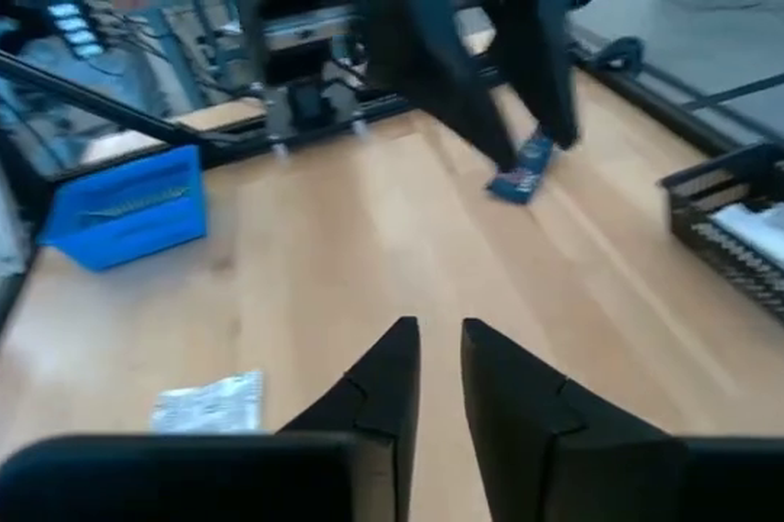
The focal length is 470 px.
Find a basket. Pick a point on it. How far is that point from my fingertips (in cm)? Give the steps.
Where the fingertips would meet: at (445, 338), depth ≈ 10.9 cm
Basket: at (135, 190), depth ≈ 55.0 cm
Ahead = object depth − fingertip depth = 55.0 − 10.9 = 44.1 cm
Right of the fingertips ≈ -32.1 cm
Down from the fingertips ≈ -9.8 cm
Total distance = √(ahead² + right² + down²) = √(44.1² + (-32.1)² + (-9.8)²) = 55.4 cm
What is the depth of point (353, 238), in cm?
46.9
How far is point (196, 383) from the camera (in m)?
0.375
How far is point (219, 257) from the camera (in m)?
0.484
